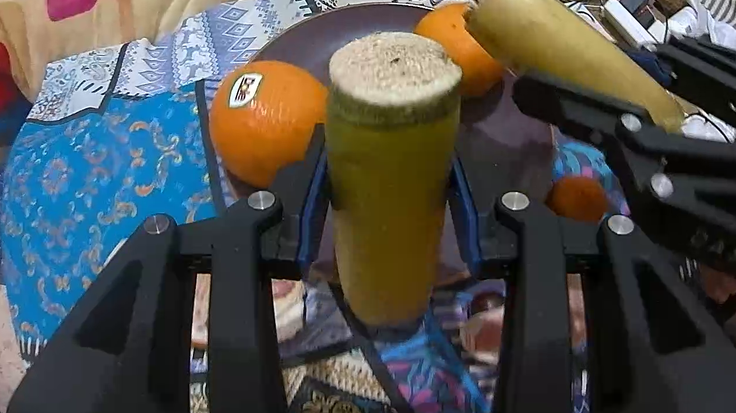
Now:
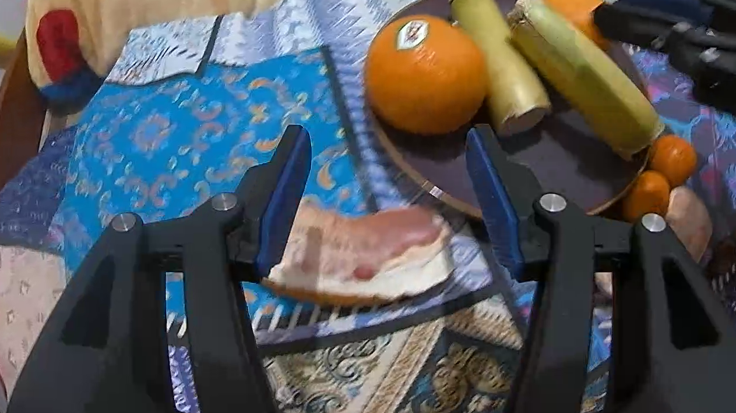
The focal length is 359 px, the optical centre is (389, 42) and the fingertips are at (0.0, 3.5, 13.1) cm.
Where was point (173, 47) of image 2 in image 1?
[82, 81]
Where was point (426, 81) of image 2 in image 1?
[258, 138]
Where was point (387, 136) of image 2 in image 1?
[234, 186]
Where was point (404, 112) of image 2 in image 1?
[242, 168]
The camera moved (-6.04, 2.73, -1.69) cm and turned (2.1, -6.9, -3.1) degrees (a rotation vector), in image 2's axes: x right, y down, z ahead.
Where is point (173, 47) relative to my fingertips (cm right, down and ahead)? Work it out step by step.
Match in image 1: (82, 81)
Lens distortion: too large to triangulate
Depth ≈ 29.4 cm
Right of the camera ≈ -20.3 cm
Down from the camera ≈ 0.5 cm
From the fingertips = (right, down, depth) - fingertips = (-20.3, 0.5, 29.4) - (0.0, 3.5, 13.1) = (-20.3, -3.0, 16.3) cm
Would the fingertips close on that exact spot? no
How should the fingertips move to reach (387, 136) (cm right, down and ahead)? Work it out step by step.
Match in image 1: (234, 186)
Lens distortion: too large to triangulate
Depth ≈ 18.2 cm
Right of the camera = (x - centre x) × depth / focal length = (387 - 389) × 18.2 / 359 = -0.1 cm
Down from the camera = (y - centre y) × depth / focal length = (136 - 42) × 18.2 / 359 = 4.8 cm
From the fingertips = (right, down, depth) - fingertips = (-0.1, 4.8, 18.2) - (0.0, 3.5, 13.1) = (-0.1, 1.3, 5.1) cm
Would the fingertips close on that exact spot? no
